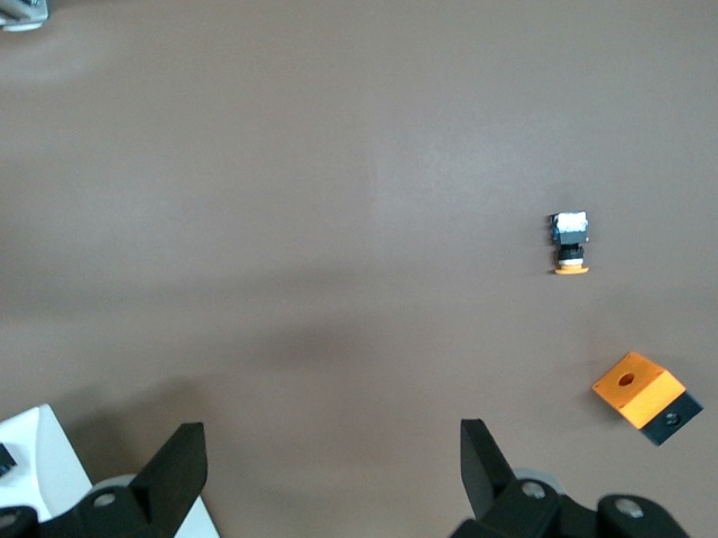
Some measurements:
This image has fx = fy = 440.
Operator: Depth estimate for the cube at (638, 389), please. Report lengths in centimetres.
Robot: 51.1
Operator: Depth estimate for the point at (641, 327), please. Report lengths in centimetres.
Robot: 56.8
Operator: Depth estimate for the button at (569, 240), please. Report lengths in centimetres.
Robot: 53.5
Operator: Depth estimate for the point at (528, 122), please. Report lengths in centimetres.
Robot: 54.7
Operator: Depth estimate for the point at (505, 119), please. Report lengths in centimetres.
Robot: 54.9
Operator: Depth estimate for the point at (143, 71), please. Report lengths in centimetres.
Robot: 57.4
